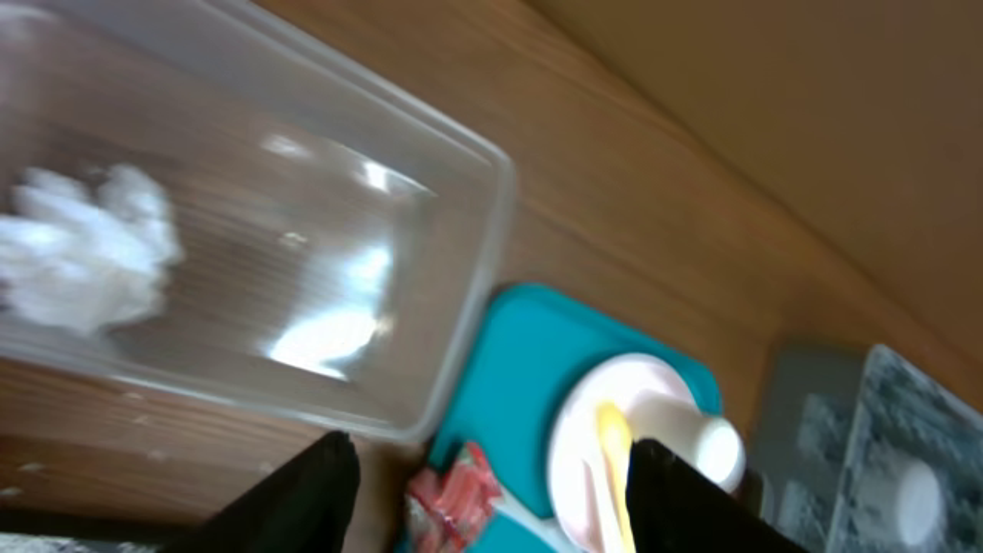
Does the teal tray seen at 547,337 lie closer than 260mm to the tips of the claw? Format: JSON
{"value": false}
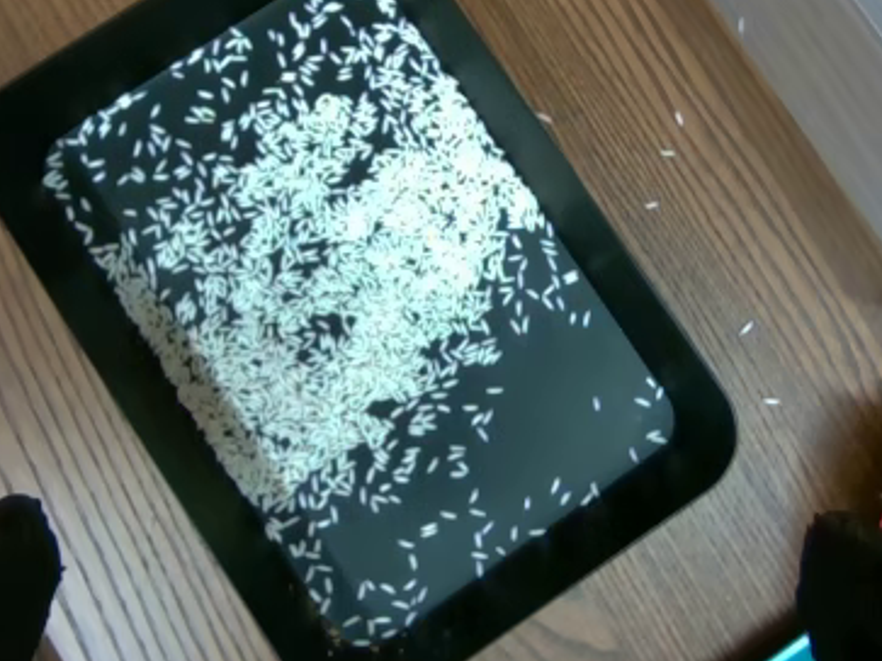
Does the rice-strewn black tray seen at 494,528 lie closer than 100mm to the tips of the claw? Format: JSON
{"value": false}
